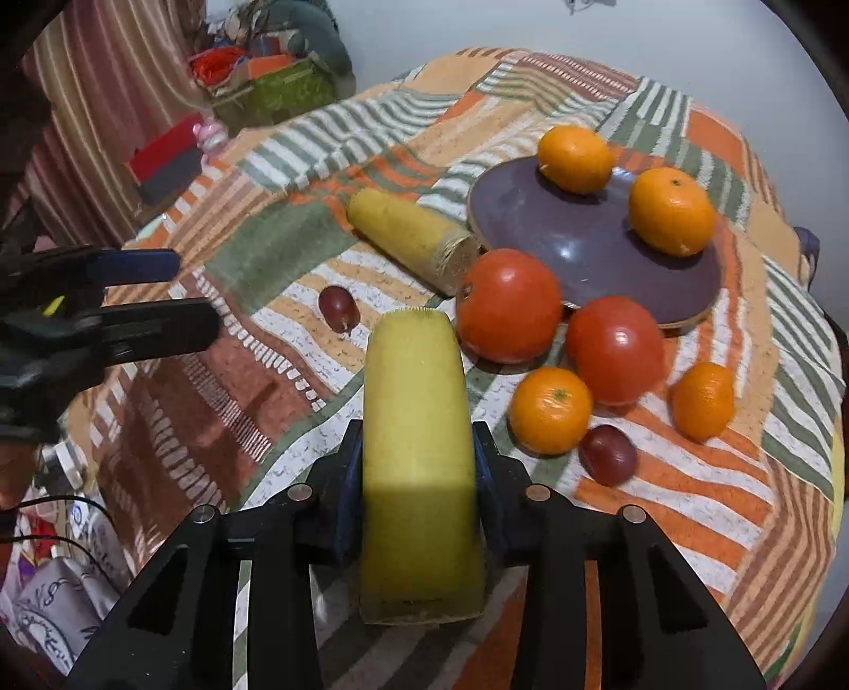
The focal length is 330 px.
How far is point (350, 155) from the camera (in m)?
0.28
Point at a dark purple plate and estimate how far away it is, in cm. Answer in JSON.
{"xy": [585, 238], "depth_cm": 19.3}
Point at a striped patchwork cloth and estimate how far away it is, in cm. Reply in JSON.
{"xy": [225, 425], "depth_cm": 13.5}
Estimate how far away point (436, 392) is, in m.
0.10
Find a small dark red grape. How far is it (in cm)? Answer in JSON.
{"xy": [337, 305], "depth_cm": 16.3}
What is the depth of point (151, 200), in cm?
66.2
